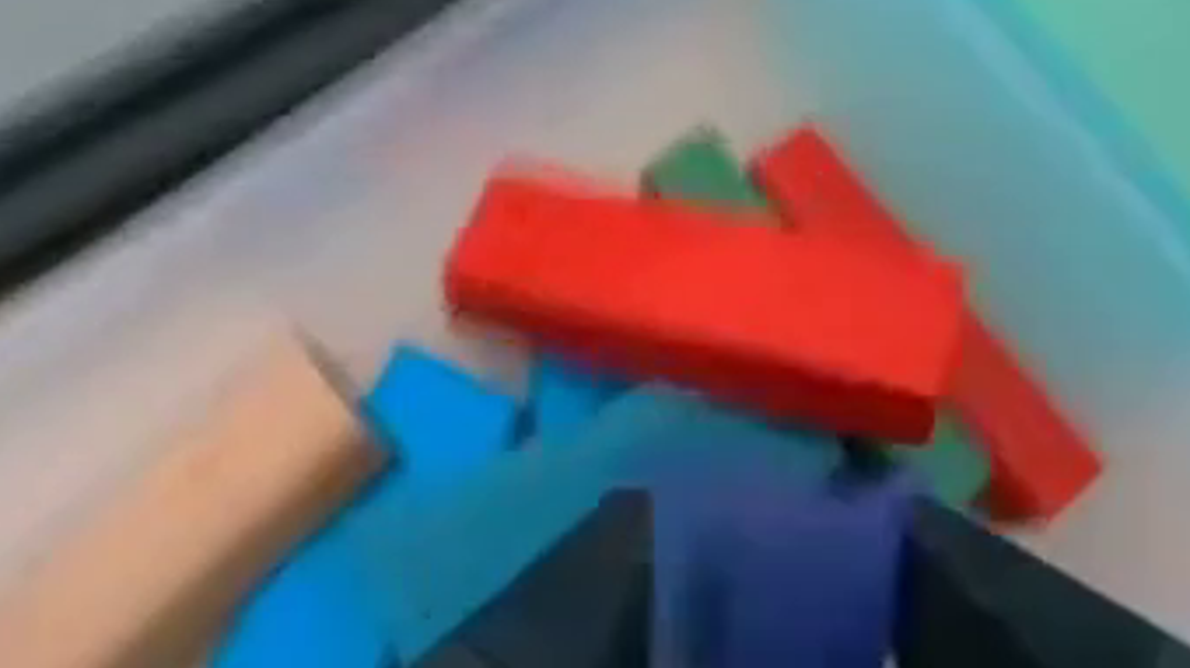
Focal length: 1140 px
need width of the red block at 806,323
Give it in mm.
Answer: 26 mm
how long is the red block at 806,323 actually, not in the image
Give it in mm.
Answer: 76 mm
